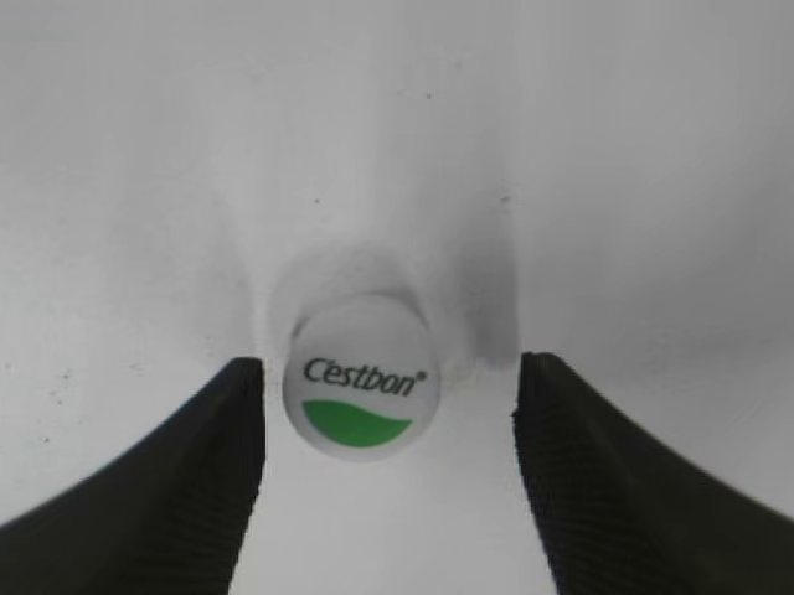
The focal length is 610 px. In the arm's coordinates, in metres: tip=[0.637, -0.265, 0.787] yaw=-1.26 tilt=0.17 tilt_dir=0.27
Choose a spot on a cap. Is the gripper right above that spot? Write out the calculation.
Cap: at (357, 391)
Going straight down, the gripper lands at: (394, 402)
Gap right in the picture ~ -0.006 m
Gap up in the picture ~ 0.007 m
Picture right, in the arm's axes = (cos(yaw), sin(yaw)) = (cos(-1.26), sin(-1.26)) = (0.306, -0.952)
Picture up, in the arm's axes = (-sin(yaw), cos(yaw)) = (0.952, 0.306)
Move = gap right * picture right + gap up * picture up = -0.006 * (0.306, -0.952) + 0.007 * (0.952, 0.306) = (0.005, 0.008) m
New position = tip + move = (0.637, -0.265) + (0.005, 0.008) = (0.642, -0.257) m
Distance to move = sqrt(0.005**2 + 0.008**2) = 0.009 m
Lined up (within 0.02 m)? 0.009 < 0.02, so yes
